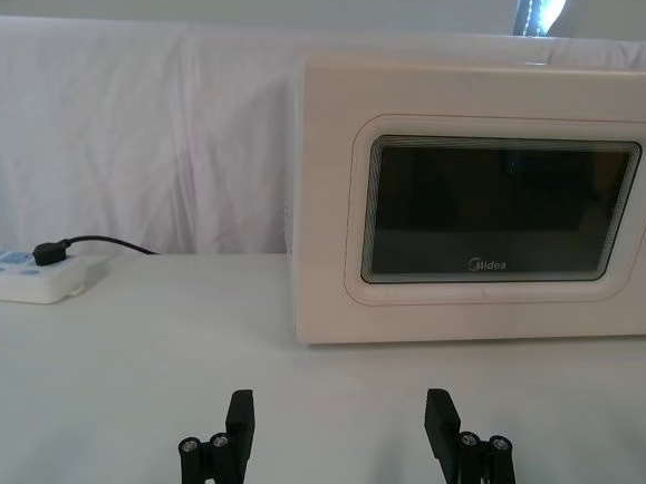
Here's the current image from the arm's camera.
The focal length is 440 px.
Input: From where the camera stands, is the point at <267, 330> or the point at <475, 107> closer? Tell me briefly.
Output: The point at <475, 107> is in front.
Input: How far is the door at pixel <501, 213> from where the picture was taken? Tell me briefly.
Output: Close to 37.4 cm.
Input: Compute the depth of the point at <175, 338> in camera coordinates. Tell me briefly.
Output: About 41.8 cm.
Input: Work out how much farther the point at <311, 44> lies from the camera than the point at <566, 406> does. Tell me briefly.
Output: Close to 26.8 cm.
Input: Give the depth of the point at <480, 416> relative to the camera. Tell me briefly.
Output: It's 33.2 cm away.
Input: camera to the point at <270, 436> distance pls
Tell me briefly.
Output: The depth is 30.6 cm.
Input: In the actual world, the door at pixel <501, 213> is how far from the point at <475, 107>? Tell me briefly.
Output: Somewhere around 9.5 cm.
Input: how far is it the point at <480, 416> to the point at <270, 436>
Tell me briefly.
Output: Roughly 15.8 cm.
